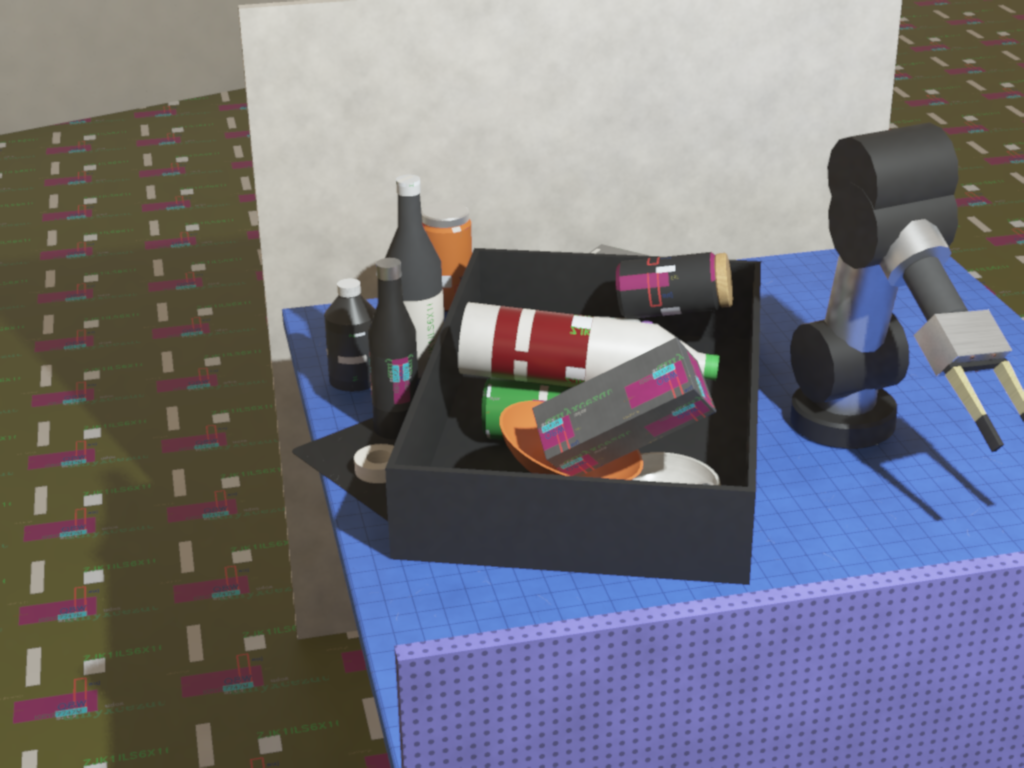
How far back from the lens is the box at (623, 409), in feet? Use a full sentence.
The box at (623, 409) is at a depth of 5.9 feet.
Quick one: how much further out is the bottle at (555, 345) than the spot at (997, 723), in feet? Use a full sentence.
From the viewpoint, the bottle at (555, 345) is farther than the spot at (997, 723) by approximately 1.6 feet.
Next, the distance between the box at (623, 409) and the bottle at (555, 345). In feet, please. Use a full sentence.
Between the box at (623, 409) and the bottle at (555, 345), the distance is 0.6 feet.
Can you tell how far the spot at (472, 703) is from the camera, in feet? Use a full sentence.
The camera sees the spot at (472, 703) at a depth of 4.4 feet.
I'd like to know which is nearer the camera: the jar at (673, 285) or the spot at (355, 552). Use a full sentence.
Comparing the jar at (673, 285) and the spot at (355, 552), the smaller distance from the camera belongs to the spot at (355, 552).
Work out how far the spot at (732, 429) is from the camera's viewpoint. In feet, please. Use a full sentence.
The picture puts the spot at (732, 429) at a depth of 6.8 feet.
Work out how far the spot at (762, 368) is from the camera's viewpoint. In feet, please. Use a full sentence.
The distance between the lens and the spot at (762, 368) is 7.3 feet.
